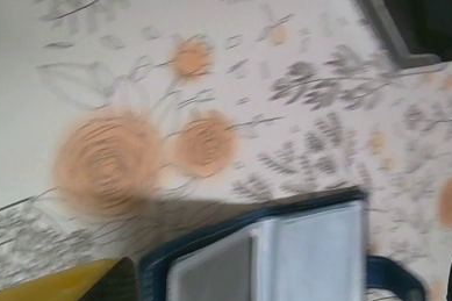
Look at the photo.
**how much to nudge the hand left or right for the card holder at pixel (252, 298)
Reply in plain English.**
Lining my fingers up with the card holder at pixel (252, 298) takes a sideways move of 17 mm to the left.

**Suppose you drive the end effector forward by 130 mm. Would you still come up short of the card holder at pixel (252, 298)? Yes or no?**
no

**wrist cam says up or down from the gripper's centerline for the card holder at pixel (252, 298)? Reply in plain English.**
In the camera picture, the vertical way to aim at the card holder at pixel (252, 298) is down.

